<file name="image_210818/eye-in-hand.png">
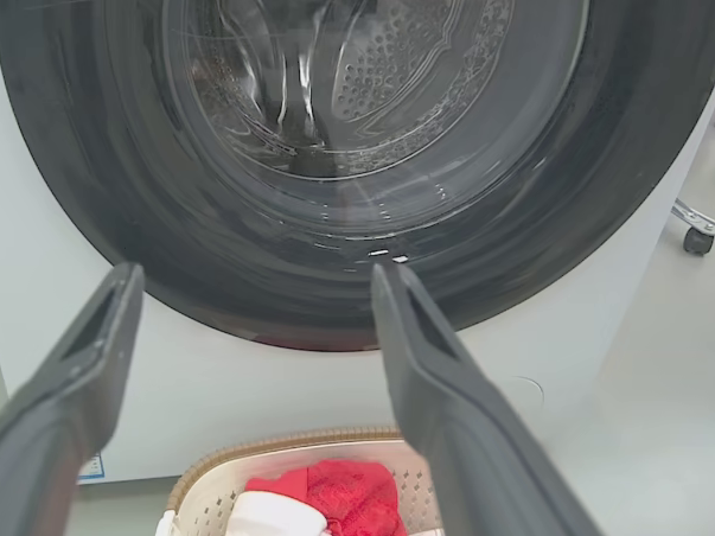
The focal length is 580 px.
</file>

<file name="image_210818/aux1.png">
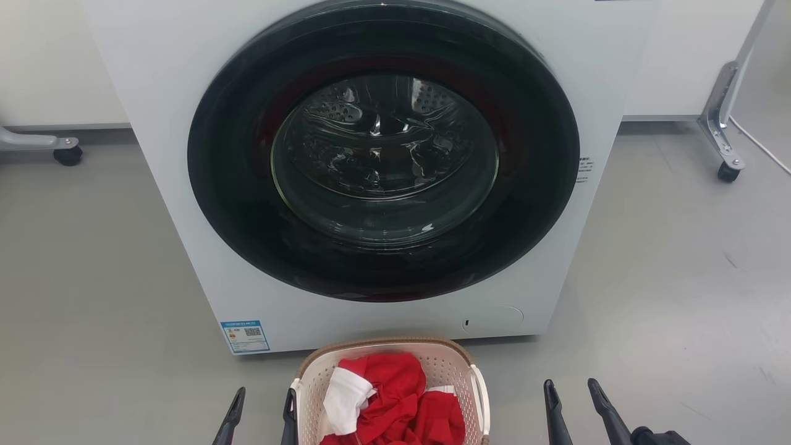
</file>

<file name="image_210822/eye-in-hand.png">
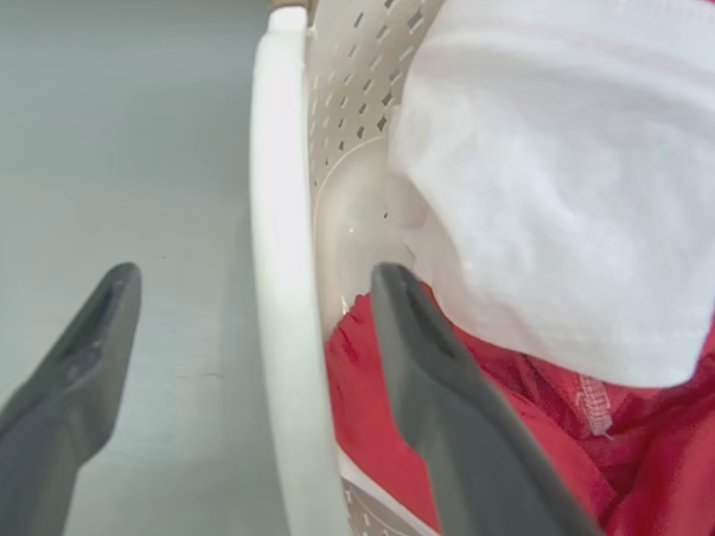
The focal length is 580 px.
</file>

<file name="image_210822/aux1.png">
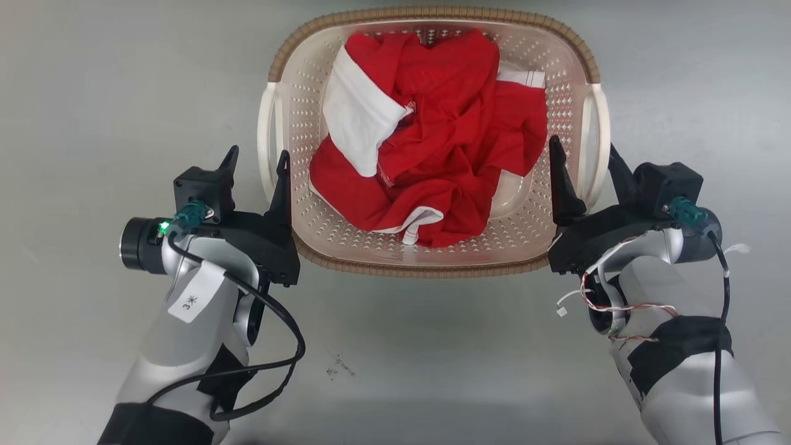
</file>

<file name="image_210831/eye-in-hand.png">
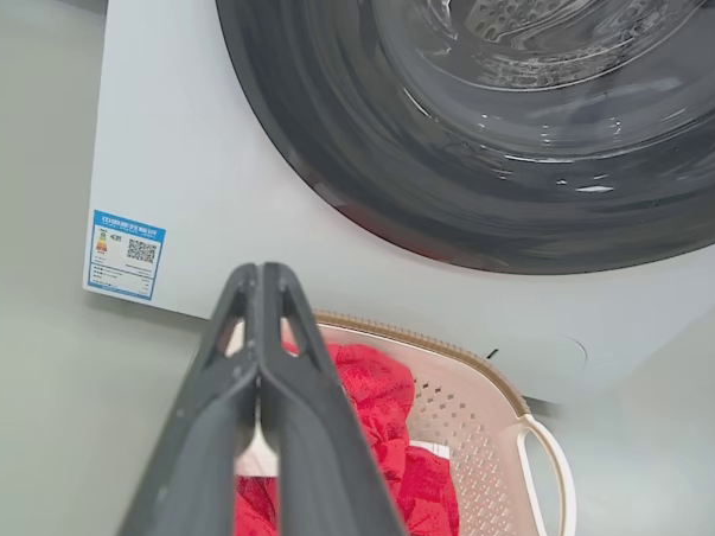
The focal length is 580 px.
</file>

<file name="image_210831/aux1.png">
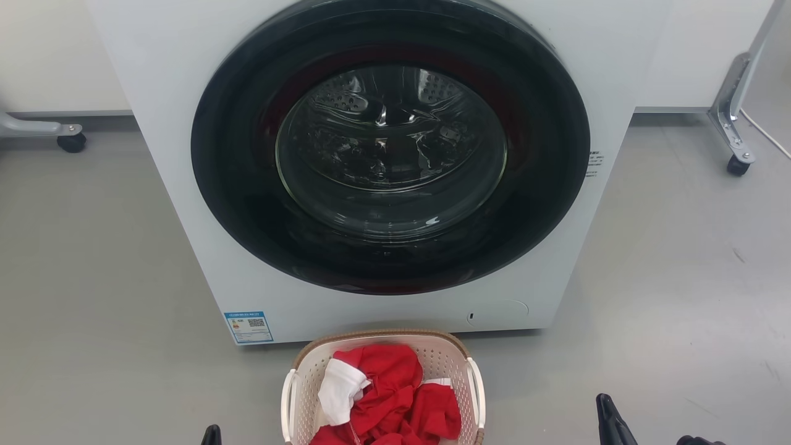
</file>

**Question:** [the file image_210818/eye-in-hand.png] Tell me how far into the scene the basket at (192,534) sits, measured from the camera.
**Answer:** I'd say 18.1 inches.

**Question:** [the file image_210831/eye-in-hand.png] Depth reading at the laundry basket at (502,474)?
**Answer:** Depth: 21.3 inches.

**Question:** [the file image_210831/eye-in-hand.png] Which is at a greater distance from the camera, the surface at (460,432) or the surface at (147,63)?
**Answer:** Probably the surface at (460,432).

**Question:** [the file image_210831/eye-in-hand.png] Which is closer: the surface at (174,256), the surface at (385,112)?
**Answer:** Going with the surface at (385,112).

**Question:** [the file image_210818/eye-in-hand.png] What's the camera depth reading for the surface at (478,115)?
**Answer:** 19.5 inches, roughly.

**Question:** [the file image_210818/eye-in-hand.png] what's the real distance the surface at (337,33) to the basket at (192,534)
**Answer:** That's roughly 16.3 inches.

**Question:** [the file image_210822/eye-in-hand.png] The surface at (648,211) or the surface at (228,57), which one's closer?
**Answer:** The surface at (648,211) sits closer.

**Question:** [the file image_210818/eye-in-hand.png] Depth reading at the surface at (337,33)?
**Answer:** Roughly 17.3 inches.

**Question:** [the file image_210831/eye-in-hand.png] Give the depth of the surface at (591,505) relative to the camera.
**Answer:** The surface at (591,505) sits about 28.6 inches away.

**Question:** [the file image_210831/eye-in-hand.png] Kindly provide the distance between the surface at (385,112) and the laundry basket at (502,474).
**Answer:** The distance is about 13.1 inches.

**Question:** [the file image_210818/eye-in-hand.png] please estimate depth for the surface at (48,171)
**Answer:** Around 14.6 inches.

